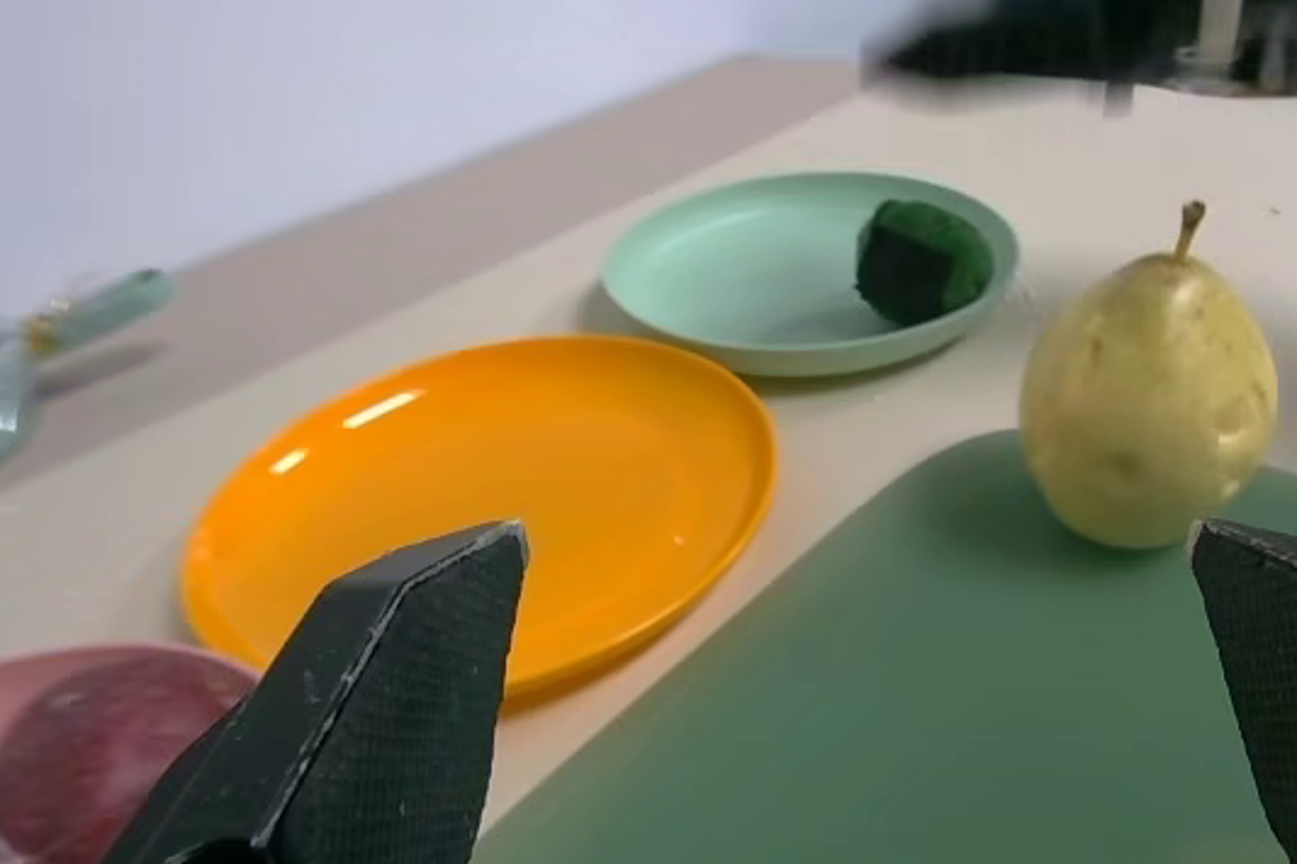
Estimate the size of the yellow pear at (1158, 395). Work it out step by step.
Actual span ~ 7.3 cm
Endpoints: (1044, 493), (1252, 316)
Apparent span = sqrt((1252 - 1044)**2 + (493 - 316)**2) = 273 px
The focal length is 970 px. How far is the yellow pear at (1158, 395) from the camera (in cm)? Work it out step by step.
Depth = focal length * actual span / apparent span = 970 * 7.3 / 273 = 25.9 cm
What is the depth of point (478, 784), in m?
0.084
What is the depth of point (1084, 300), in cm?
26.8
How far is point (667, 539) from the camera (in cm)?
32.5
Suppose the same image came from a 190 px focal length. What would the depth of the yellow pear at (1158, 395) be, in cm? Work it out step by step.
Depth = focal length * actual span / apparent span = 190 * 7.3 / 273 = 5.1 cm
